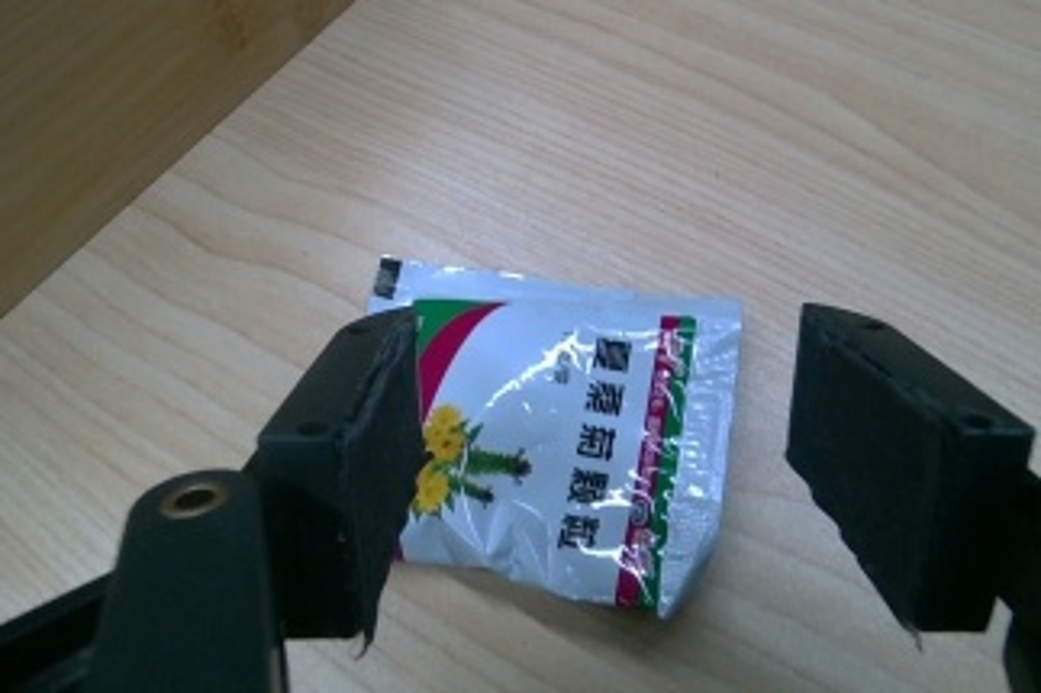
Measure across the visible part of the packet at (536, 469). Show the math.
Actual span: about 6.3 cm
Endpoints: (523, 581), (560, 286)
Span in the image = sqrt((560 - 523)^2 + (581 - 286)^2) = 297 px
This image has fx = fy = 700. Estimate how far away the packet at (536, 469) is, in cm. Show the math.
Depth = focal length * actual span / span in the image = 700 * 6.3 / 297 = 14.8 cm
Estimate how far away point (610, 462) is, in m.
0.14
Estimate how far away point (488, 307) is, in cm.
15.5
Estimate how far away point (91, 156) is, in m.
0.17
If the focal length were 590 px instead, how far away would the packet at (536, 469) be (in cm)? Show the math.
Depth = focal length * actual span / span in the image = 590 * 6.3 / 297 = 12.5 cm
